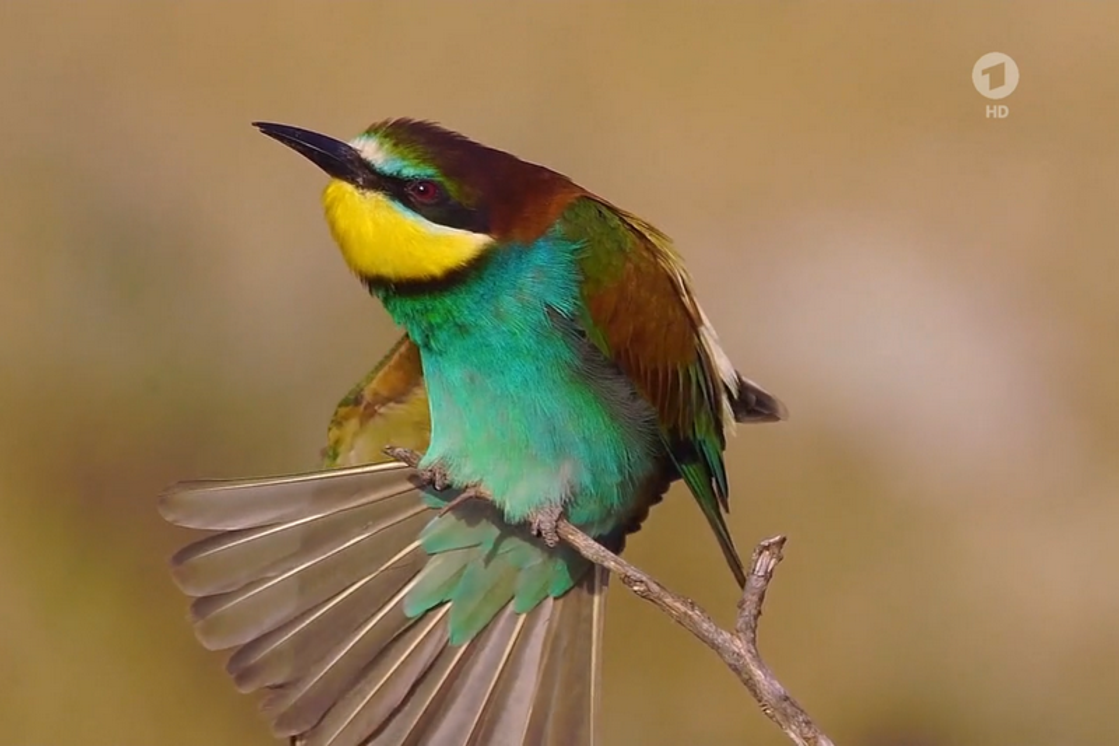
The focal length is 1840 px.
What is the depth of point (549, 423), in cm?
41.7
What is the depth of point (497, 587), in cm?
44.1
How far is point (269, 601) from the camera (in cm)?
42.7
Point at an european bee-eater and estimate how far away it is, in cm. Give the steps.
Position in the image: (493, 413)
Opposite edges: (346, 745), (576, 186)
Span in pixels = √((576 - 346)² + (745 - 186)²) = 604 px
Physical span ≈ 14.0 cm
Distance from the camera = focal length × physical span / span in pixels = 1840 × 14.0 / 604 = 42.6 cm
